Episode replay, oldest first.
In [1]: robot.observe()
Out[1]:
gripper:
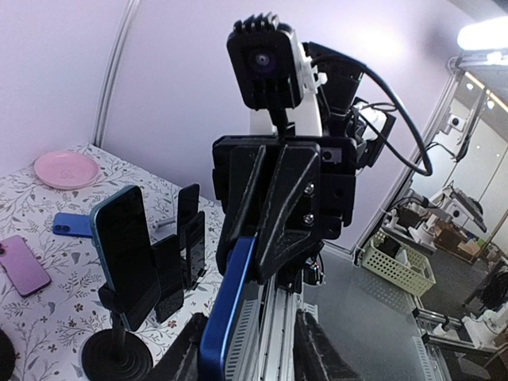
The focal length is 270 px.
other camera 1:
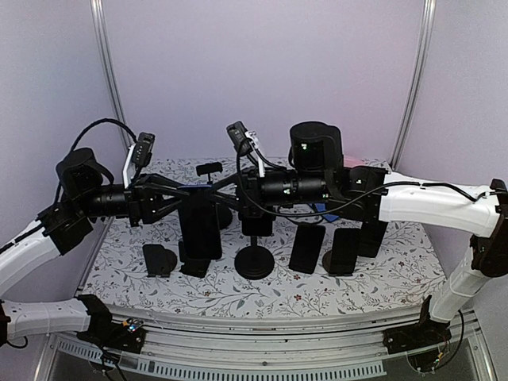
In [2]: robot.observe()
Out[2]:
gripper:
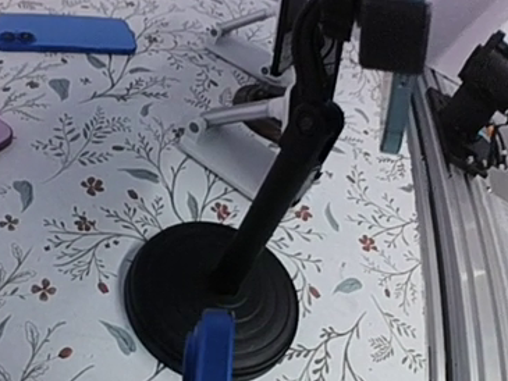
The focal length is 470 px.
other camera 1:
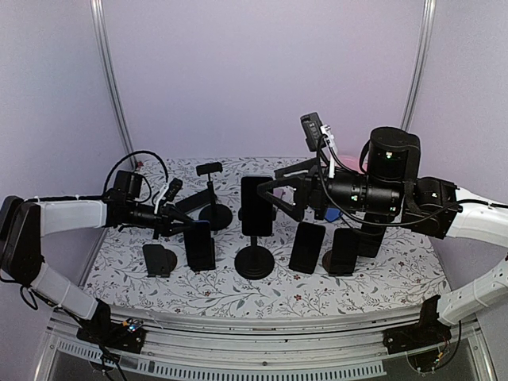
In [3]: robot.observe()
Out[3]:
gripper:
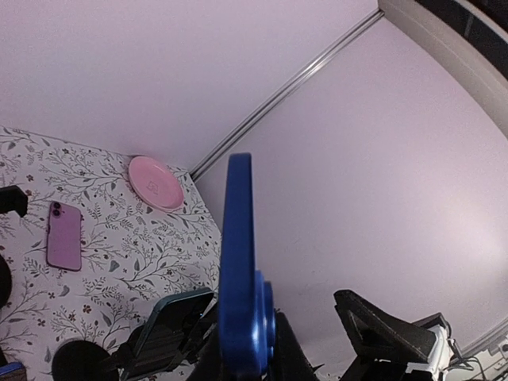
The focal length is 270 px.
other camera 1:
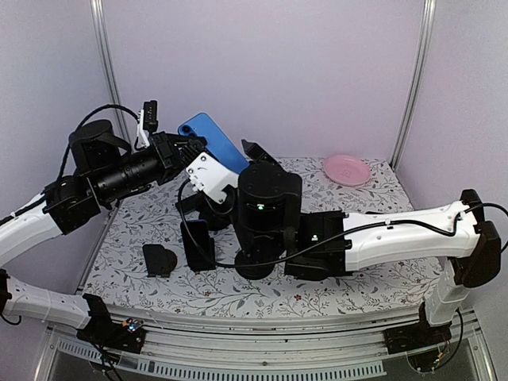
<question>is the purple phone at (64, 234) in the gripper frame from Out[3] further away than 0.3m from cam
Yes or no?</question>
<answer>Yes.</answer>
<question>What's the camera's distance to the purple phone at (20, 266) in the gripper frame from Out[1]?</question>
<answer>~0.354m.</answer>
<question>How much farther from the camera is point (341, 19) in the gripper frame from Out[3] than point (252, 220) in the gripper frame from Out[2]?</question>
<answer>0.495m.</answer>
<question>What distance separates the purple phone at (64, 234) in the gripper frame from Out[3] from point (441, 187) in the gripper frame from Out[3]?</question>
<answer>~0.927m.</answer>
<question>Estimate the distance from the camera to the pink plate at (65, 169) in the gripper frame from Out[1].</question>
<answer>~0.661m.</answer>
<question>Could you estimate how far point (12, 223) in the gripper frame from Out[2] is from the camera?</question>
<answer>~0.273m.</answer>
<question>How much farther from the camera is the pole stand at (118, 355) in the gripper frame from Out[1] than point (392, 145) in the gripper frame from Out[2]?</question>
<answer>0.128m.</answer>
